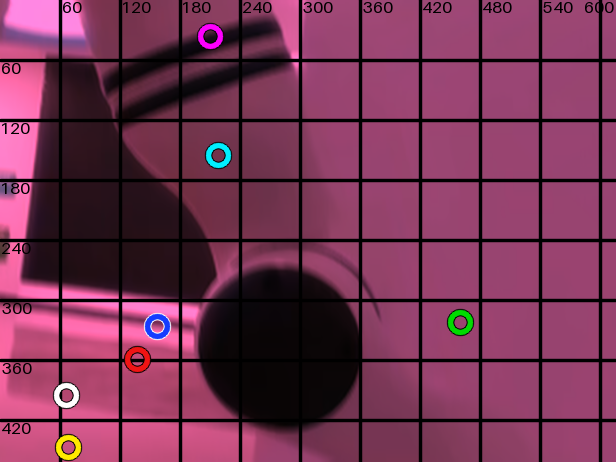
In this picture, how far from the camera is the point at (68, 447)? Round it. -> 12 ft.
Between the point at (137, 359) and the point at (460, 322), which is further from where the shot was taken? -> The point at (137, 359).
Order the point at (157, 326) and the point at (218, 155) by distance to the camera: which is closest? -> The point at (218, 155).
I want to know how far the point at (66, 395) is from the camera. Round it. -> 13 ft.
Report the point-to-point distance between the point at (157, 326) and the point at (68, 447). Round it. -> 4 ft.
